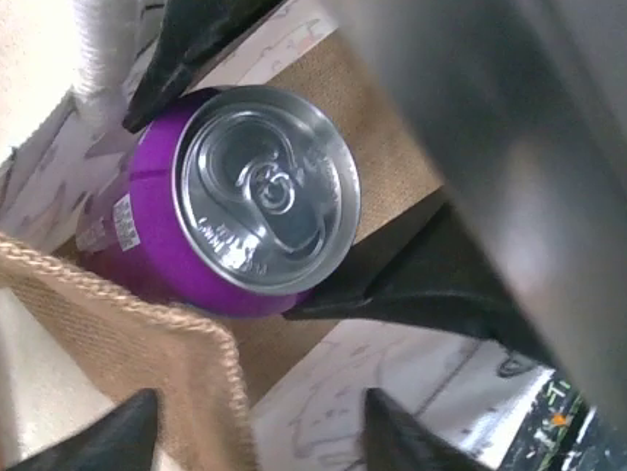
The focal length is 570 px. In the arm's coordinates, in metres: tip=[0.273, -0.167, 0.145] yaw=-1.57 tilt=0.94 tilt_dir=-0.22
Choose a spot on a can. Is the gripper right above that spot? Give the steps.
Can: at (232, 212)
Going straight down, the gripper lands at: (194, 371)
Offset right in the image ~ -0.009 m (measured parallel to the ground, though from here the point appears right of the landing spot)
Offset up in the image ~ 0.046 m
Image right, in the arm's axes = (cos(yaw), sin(yaw)) = (cos(-1.57), sin(-1.57)) = (0.001, -1.000)
Image up, in the arm's axes = (-sin(yaw), cos(yaw)) = (1.000, 0.001)
Move = offset right * image right + offset up * image up = -0.009 * (0.001, -1.000) + 0.046 * (1.000, 0.001) = (0.046, 0.009) m
Target = tip + move = (0.273, -0.167) + (0.046, 0.009) = (0.319, -0.158) m
Length of the move = sqrt(0.046**2 + 0.009**2) = 0.047 m
Lined up (within 0.02 m)? 0.047 >= 0.02, so no
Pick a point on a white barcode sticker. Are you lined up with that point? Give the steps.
White barcode sticker: at (126, 229)
Going straight down, the gripper lands at: (194, 371)
Offset right in the image ~ -0.035 m
Offset up in the image ~ 0.044 m
Image right, in the arm's axes = (cos(yaw), sin(yaw)) = (cos(-1.57), sin(-1.57)) = (0.001, -1.000)
Image up, in the arm's axes = (-sin(yaw), cos(yaw)) = (1.000, 0.001)
Move = offset right * image right + offset up * image up = -0.035 * (0.001, -1.000) + 0.044 * (1.000, 0.001) = (0.044, 0.035) m
Target = tip + move = (0.273, -0.167) + (0.044, 0.035) = (0.317, -0.132) m
Length of the move = sqrt(0.044**2 + 0.035**2) = 0.056 m
Lined up (within 0.02 m)? 0.056 >= 0.02, so no
